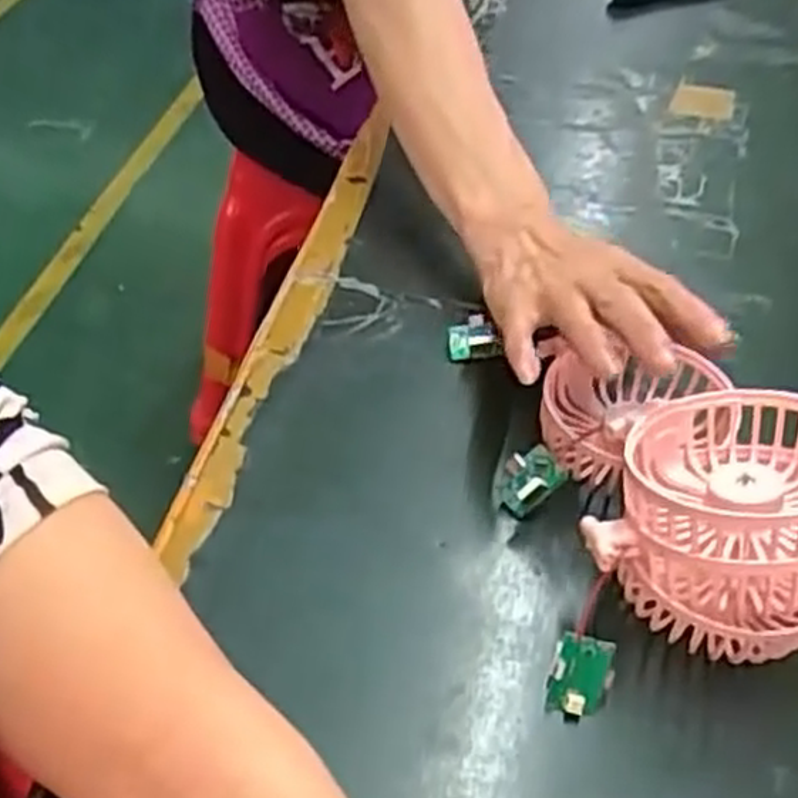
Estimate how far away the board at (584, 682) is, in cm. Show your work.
Edge pixels: (592, 636), (570, 721)
Real size ≈ 3.5 cm
Size in pixels = √((592 - 570)² + (721 - 636)²) = 88 px
Focal length ≈ 990 px
Depth = focal length × real size / size in pixels = 990 × 3.5 / 88 = 39.4 cm
